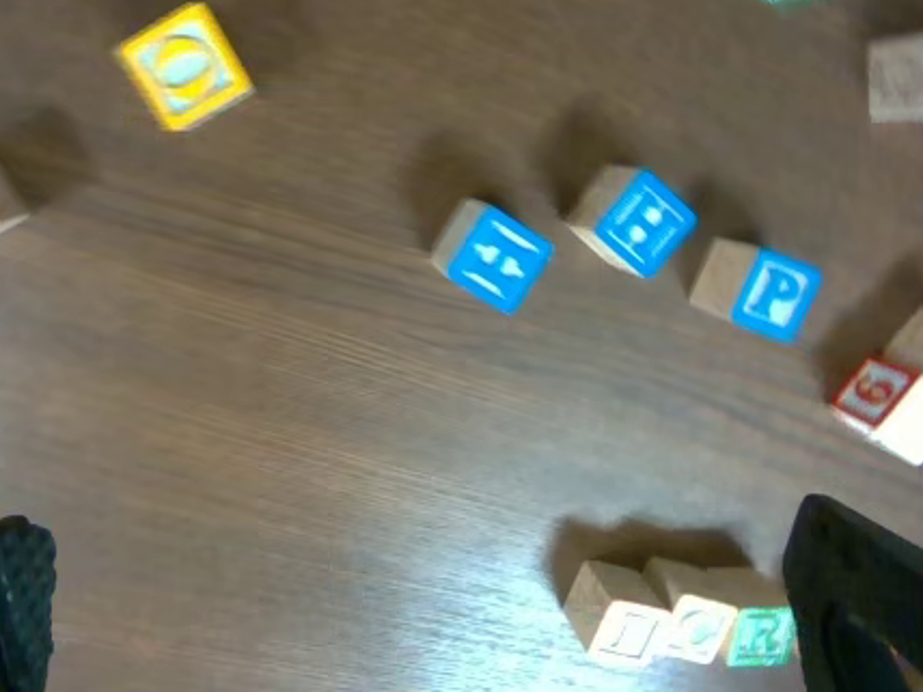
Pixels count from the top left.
If the gripper closed right now aiming at the block located at (177, 59), on which side of the gripper, from the camera's view, would the block located at (177, 59) be left behind, right or left?
Left
If pixel rows were numbered from the bottom of the photo upward, which of the block located at (177, 59) or the blue-faced cube located at (490, 257) would sit on a higher-numbered row?
The block
Which is nearer the left edge of the frame, the block located at (177, 59) or the blue-faced cube located at (490, 257)?
The block
With scissors working down from the picture's top, which of the blue-faced cube located at (490, 257) or the block located at (177, 59) do they reach first?
The block
